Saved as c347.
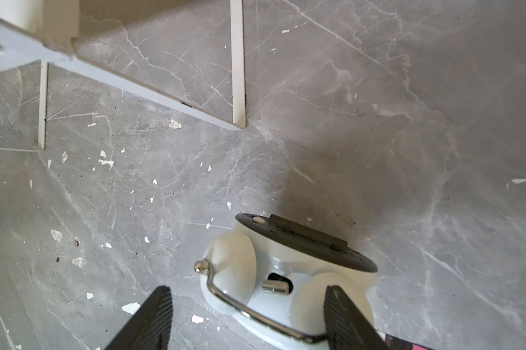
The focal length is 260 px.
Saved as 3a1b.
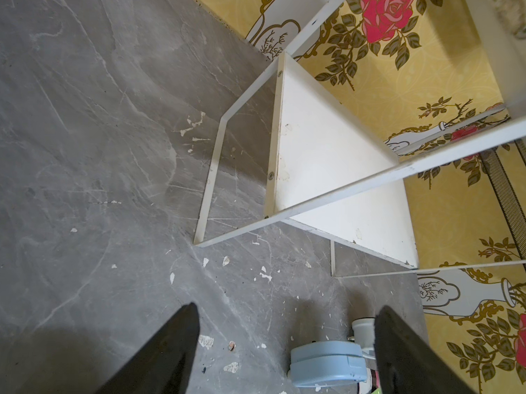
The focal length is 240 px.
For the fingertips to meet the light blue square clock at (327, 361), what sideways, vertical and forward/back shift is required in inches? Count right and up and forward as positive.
+2.2, -8.9, +4.1
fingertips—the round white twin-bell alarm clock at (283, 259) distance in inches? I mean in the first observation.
1.0
